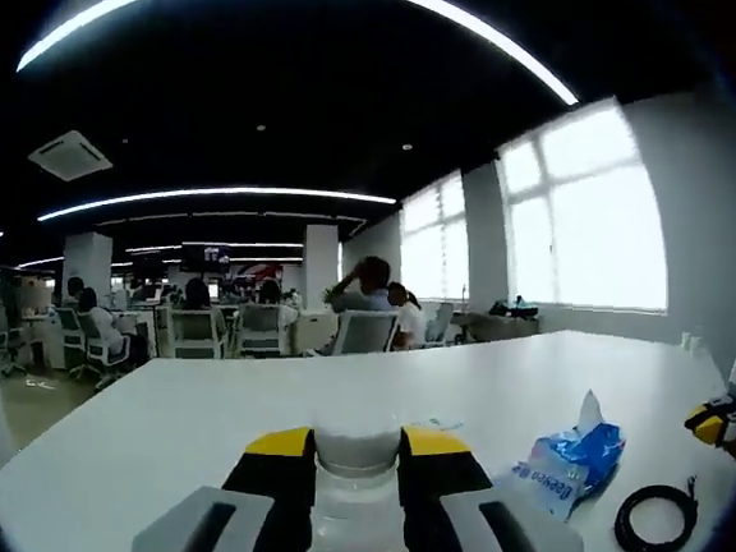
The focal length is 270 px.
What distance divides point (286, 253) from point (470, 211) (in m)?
3.59

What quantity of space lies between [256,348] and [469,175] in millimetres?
3460

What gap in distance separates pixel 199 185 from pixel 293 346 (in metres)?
3.25

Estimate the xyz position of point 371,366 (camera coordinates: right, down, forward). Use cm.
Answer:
(1.0, 28.2, 81.8)

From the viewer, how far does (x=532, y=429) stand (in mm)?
343

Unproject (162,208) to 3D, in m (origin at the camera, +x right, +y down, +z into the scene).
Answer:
(-4.028, -1.448, 4.117)

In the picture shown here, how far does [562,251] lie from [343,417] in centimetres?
273.2

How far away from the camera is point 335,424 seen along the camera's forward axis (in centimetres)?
9.1

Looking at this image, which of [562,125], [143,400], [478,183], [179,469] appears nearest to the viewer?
[179,469]

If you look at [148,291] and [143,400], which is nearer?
[143,400]

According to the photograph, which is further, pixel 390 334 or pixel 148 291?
pixel 148 291

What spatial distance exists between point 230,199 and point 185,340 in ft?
10.80

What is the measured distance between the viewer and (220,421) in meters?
0.37

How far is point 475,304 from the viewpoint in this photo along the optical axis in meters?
3.16

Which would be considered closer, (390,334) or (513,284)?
(390,334)

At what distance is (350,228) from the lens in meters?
6.03

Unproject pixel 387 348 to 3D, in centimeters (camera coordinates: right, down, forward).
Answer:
(14.6, 52.7, 193.1)

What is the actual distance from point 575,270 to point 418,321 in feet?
5.49

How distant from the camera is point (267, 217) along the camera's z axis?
17.070 feet

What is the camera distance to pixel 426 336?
2.69 meters

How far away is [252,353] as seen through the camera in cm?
262.1

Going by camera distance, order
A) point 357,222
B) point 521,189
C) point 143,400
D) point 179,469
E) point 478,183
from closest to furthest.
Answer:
point 179,469 → point 143,400 → point 521,189 → point 478,183 → point 357,222

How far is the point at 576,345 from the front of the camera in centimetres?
96.3
